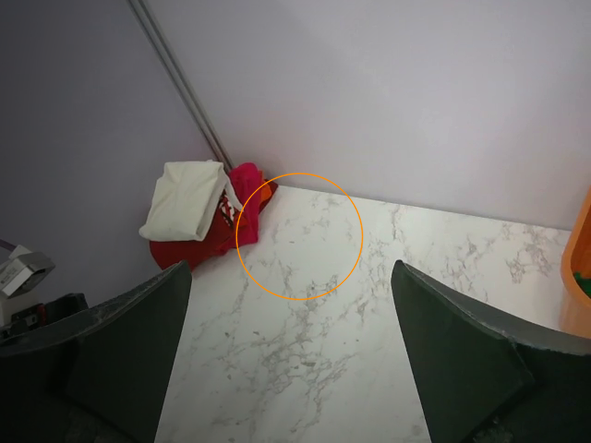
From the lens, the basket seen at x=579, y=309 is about 40.7 centimetres away.
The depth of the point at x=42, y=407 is 6.4 centimetres.
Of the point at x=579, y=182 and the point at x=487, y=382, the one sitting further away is the point at x=579, y=182.
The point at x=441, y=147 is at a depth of 65.2 centimetres.
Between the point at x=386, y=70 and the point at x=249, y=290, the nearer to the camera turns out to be the point at x=386, y=70.
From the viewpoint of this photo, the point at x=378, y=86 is 62.6 centimetres away.
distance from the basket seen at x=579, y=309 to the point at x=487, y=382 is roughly 44.0 centimetres
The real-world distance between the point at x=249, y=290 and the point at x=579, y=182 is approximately 61.9 centimetres.
